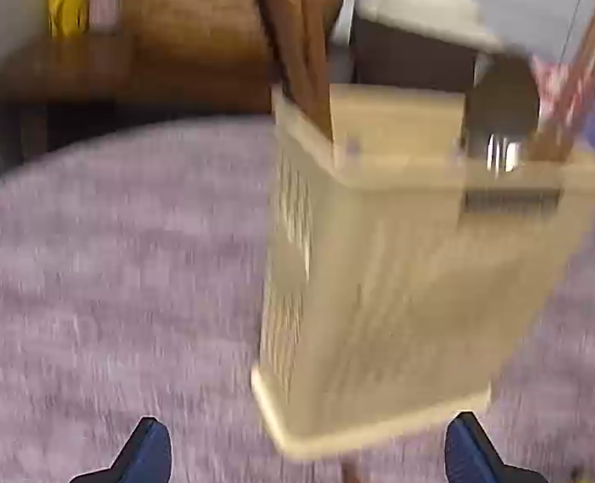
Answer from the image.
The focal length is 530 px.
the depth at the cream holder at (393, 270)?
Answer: Roughly 7.1 in from the viewpoint.
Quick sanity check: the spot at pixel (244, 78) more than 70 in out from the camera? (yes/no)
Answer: no
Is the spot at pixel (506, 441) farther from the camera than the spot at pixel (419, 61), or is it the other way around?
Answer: The spot at pixel (419, 61), I'd say.
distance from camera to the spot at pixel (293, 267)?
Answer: 7.9 in, roughly.
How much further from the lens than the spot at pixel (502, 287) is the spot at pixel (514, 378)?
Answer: Roughly 3.6 in farther from the camera.
